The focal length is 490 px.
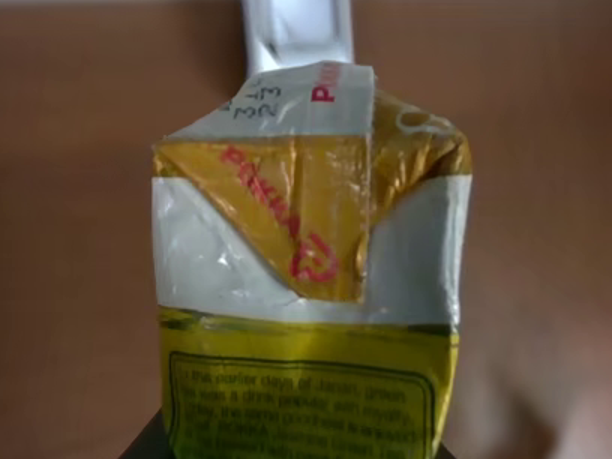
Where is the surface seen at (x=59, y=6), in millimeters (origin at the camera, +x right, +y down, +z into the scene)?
(-227, -205, 432)

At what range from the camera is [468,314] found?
1.634 ft

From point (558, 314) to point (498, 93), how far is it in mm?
256

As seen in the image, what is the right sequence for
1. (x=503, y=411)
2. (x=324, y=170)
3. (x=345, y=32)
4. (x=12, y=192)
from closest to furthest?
(x=324, y=170)
(x=12, y=192)
(x=345, y=32)
(x=503, y=411)

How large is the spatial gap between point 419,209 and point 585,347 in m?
0.560

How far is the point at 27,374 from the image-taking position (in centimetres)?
37.1

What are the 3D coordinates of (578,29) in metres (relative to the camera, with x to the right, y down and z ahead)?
(0.353, -0.260, 0.632)

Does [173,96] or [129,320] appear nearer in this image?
[129,320]

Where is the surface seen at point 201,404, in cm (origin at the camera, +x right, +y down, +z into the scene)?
(-1.5, 2.4, 6.8)

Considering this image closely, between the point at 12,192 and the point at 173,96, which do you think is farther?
the point at 173,96

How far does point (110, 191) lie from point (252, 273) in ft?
1.262

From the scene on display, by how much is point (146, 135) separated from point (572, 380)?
0.496 meters

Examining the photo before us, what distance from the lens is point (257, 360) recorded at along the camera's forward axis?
2.67 inches

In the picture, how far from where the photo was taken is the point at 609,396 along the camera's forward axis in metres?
0.531

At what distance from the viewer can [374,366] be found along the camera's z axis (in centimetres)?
6.7

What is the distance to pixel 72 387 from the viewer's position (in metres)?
0.379

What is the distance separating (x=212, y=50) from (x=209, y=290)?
448 mm

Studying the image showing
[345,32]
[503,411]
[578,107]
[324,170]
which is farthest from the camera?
[578,107]

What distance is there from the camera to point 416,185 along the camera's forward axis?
0.070 metres

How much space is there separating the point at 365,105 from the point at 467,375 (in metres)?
0.465

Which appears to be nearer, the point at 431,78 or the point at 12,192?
the point at 12,192

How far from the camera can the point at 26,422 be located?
0.364 m

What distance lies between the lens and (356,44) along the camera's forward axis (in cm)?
52.1
